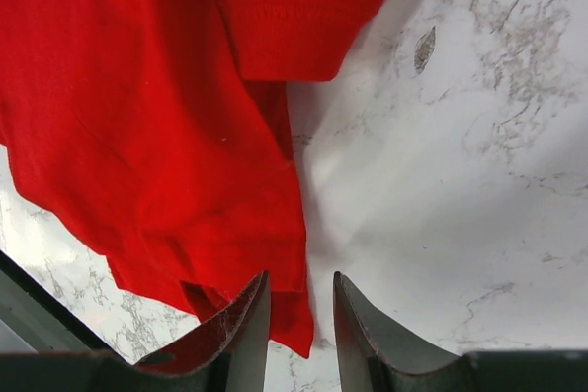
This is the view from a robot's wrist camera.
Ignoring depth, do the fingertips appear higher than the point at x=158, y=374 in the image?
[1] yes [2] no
[1]

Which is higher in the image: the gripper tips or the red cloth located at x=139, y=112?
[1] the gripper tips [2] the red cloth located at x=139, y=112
[2]

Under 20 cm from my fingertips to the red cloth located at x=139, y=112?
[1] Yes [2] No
[1]

